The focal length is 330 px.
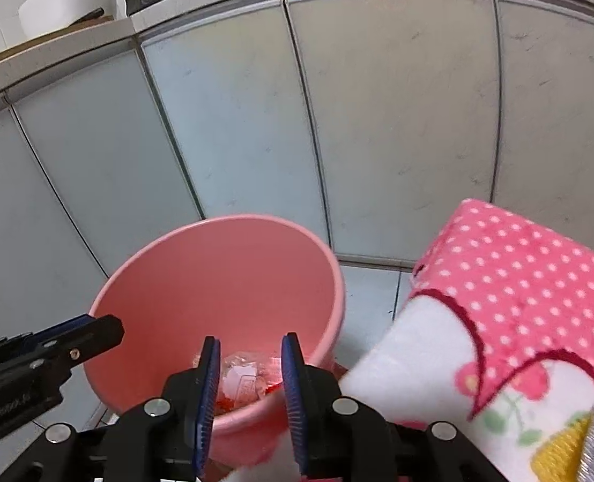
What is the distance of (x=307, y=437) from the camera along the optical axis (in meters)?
0.07

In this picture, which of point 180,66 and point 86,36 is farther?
point 180,66

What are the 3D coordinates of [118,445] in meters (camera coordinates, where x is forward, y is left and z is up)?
(0.055, 0.038, -0.046)

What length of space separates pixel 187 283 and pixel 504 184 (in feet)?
2.13

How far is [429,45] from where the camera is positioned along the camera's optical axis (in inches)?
19.37

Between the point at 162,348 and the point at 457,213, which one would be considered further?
the point at 162,348

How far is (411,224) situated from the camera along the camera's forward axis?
0.76 metres

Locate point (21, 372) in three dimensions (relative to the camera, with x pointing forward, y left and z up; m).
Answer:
(0.083, 0.100, -0.048)

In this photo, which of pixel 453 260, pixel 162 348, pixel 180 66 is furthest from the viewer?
pixel 180 66

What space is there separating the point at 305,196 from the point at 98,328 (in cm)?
69.0

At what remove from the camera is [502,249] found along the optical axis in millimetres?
236

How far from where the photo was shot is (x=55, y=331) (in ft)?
0.52

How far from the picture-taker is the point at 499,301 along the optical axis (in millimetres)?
205

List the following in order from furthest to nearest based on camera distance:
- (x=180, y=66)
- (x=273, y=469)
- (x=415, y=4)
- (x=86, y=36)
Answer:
(x=180, y=66)
(x=86, y=36)
(x=415, y=4)
(x=273, y=469)

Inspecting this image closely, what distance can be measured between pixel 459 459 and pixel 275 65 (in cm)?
69.4

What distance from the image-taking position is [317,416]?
7.5 centimetres

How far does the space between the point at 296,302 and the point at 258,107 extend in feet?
1.65

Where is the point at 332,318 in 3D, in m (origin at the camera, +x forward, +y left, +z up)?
(0.214, -0.024, -0.051)

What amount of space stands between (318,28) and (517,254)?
1.739 ft

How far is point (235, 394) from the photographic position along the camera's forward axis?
1.090ft

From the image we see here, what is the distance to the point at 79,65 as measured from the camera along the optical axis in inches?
19.67

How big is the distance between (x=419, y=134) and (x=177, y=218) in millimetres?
647

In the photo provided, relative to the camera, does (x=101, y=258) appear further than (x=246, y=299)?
Yes
